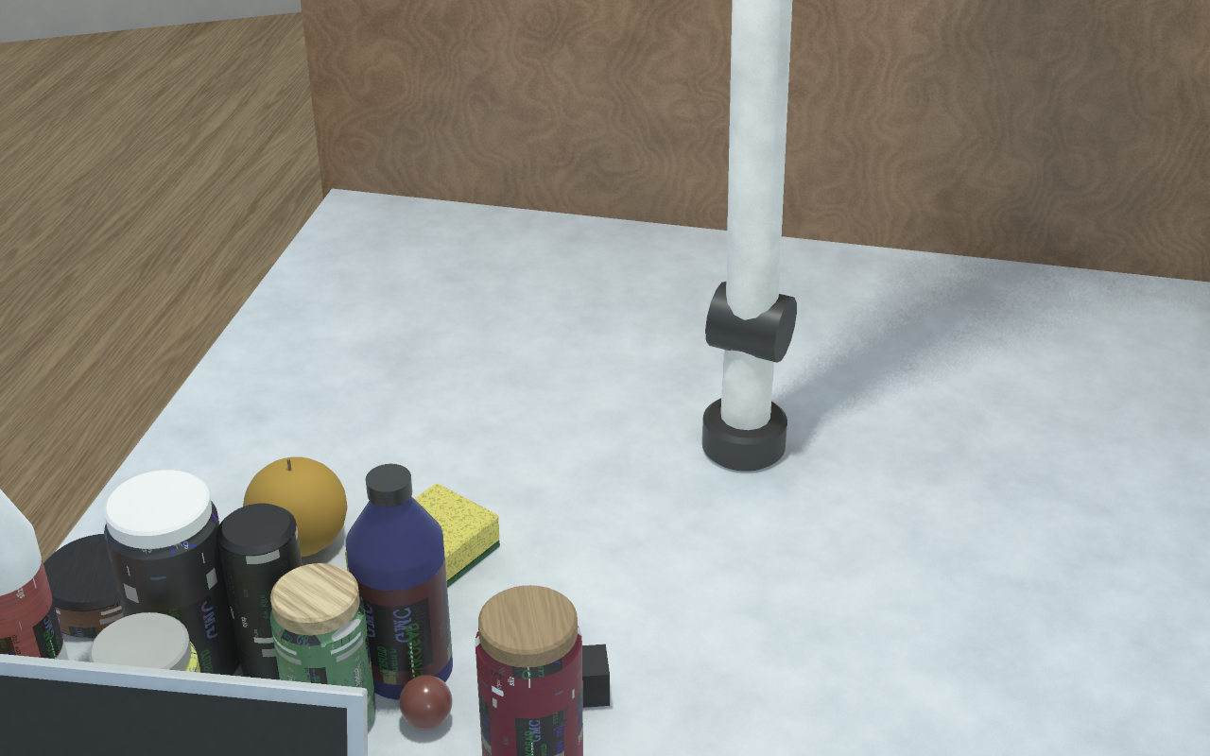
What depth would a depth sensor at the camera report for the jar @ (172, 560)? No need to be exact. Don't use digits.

three feet

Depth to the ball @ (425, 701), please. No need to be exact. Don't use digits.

four feet

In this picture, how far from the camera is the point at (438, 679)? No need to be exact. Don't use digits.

four feet

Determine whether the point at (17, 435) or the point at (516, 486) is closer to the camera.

the point at (516, 486)

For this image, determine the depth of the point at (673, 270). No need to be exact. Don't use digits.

five feet

